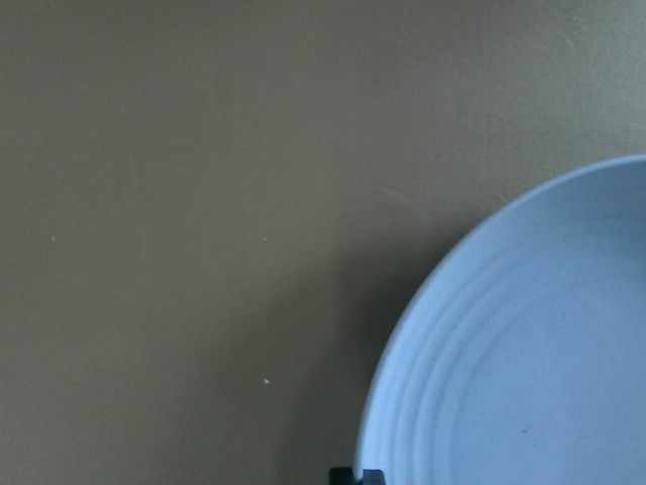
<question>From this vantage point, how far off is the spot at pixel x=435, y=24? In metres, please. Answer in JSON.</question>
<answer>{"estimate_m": 0.19}</answer>
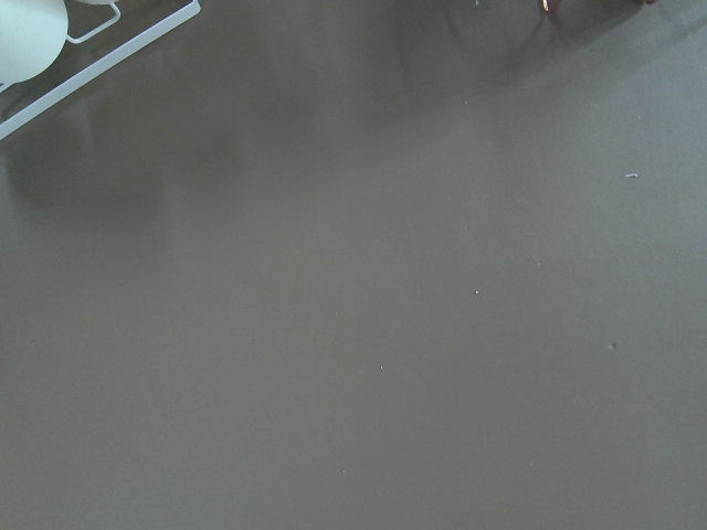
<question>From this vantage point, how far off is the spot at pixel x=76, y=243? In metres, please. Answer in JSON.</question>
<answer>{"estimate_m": 0.40}</answer>
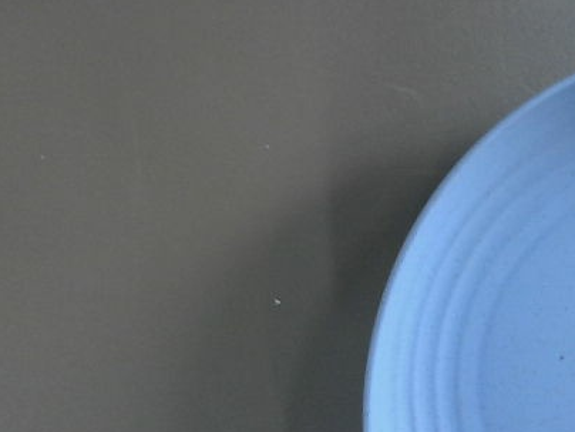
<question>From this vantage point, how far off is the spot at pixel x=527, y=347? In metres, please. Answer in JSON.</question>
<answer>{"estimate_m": 0.23}</answer>
